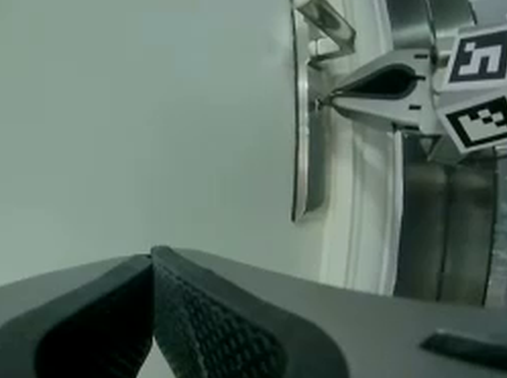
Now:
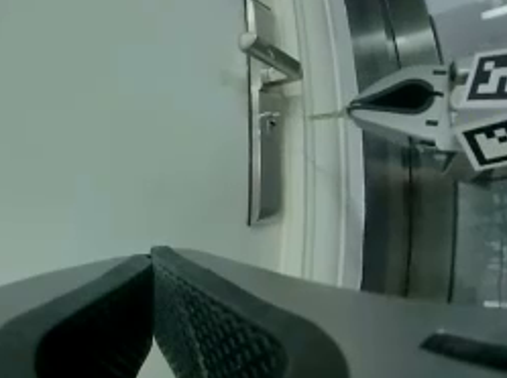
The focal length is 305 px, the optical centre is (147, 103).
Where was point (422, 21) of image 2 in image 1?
[462, 7]
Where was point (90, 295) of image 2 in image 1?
on the gripper
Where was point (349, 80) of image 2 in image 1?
hidden
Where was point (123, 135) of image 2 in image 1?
[155, 105]
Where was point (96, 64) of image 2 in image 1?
[125, 14]
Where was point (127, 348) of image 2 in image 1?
on the gripper
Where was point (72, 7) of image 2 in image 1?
out of view
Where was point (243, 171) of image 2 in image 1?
[287, 160]
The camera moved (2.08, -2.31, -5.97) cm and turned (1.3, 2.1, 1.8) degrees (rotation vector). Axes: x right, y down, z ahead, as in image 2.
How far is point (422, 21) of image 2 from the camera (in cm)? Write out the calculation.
Same point in image 1: (462, 7)
Lens distortion: too large to triangulate
Depth ≈ 60.7 cm
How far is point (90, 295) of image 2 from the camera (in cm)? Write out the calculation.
Same point in image 1: it moves with the camera, so can't triangulate
Depth ≈ 7.5 cm
